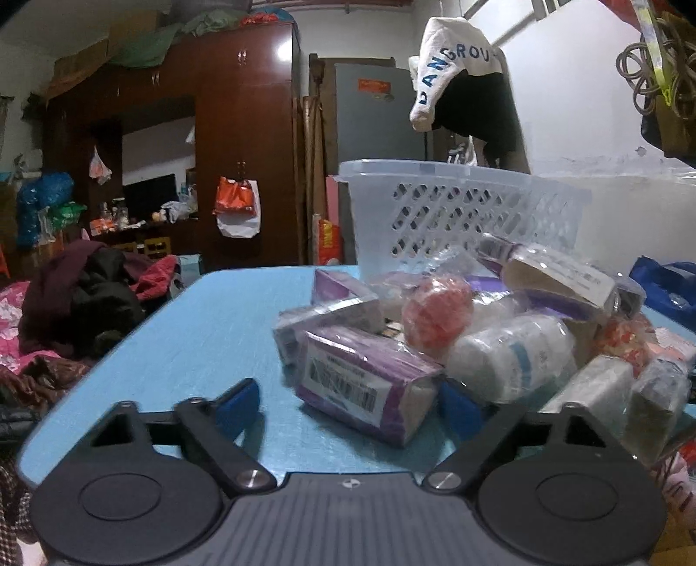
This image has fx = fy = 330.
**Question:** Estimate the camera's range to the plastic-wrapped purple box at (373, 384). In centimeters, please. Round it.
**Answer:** 13 cm

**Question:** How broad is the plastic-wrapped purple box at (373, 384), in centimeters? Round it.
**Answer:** 4 cm

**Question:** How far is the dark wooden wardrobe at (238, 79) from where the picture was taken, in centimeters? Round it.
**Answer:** 189 cm

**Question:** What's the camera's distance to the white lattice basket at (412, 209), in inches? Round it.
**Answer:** 11 in

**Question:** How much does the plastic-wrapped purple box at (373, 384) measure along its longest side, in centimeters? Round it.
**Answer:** 6 cm

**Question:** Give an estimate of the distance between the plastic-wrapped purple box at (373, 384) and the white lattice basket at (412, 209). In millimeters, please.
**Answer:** 200 mm

